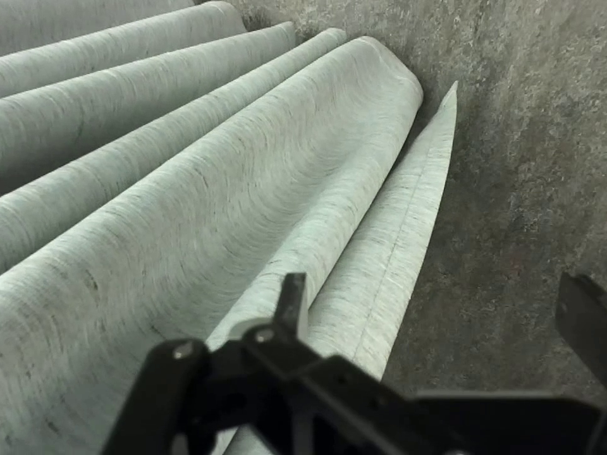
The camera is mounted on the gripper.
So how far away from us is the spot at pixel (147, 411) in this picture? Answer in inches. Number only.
3.6

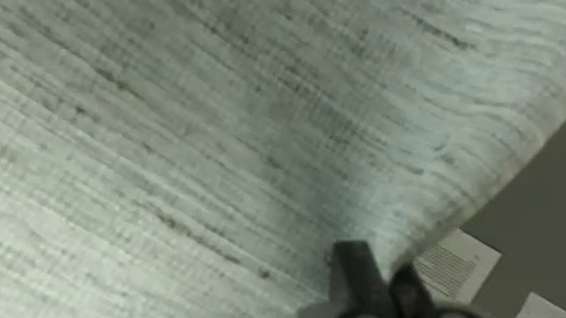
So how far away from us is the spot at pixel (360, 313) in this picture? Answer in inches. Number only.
5.2

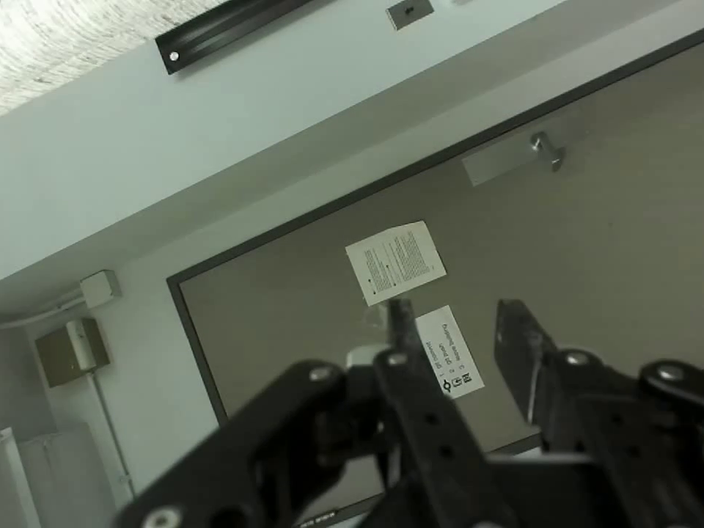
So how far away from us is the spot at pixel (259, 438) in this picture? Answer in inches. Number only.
3.9

